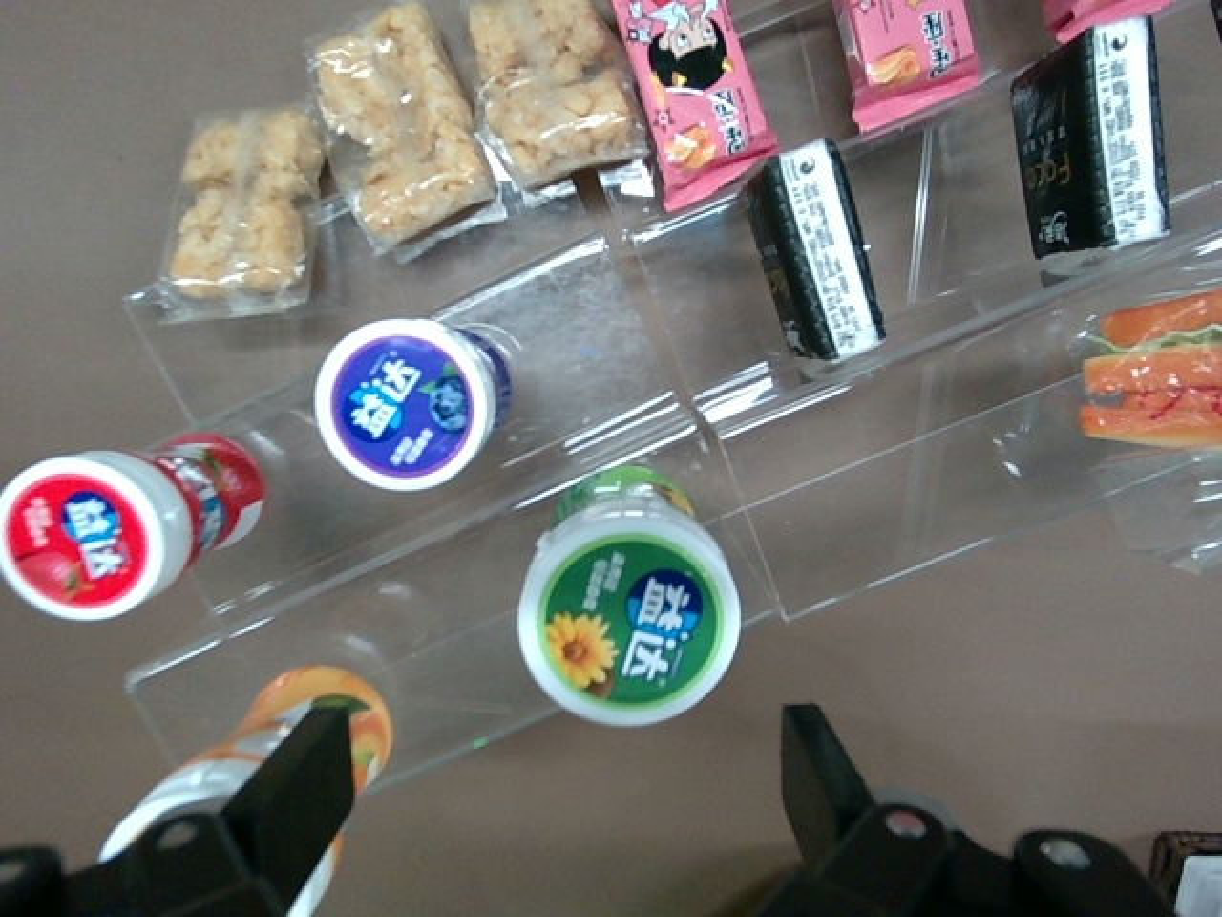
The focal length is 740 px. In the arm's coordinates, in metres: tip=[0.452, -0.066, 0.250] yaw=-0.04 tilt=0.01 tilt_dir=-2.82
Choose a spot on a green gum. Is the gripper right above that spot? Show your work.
Green gum: at (631, 621)
Where the gripper would land: (581, 663)
Error right in the picture ≈ 0.013 m
Error up in the picture ≈ 0.011 m
Picture right, in the arm's axes = (cos(yaw), sin(yaw)) = (cos(-0.04), sin(-0.04)) = (0.999, -0.040)
Picture up, in the arm's axes = (-sin(yaw), cos(yaw)) = (0.040, 0.999)
Move = error right × picture right + error up × picture up = 0.013 × (0.999, -0.040) + 0.011 × (0.040, 0.999) = (0.013, 0.010) m
Target = tip + move = (0.452, -0.066) + (0.013, 0.010) = (0.465, -0.056) m
Distance to move = √(0.013² + 0.010²) = 0.016 m
Lined up (within 0.02 m)? 0.016 < 0.02, so yes
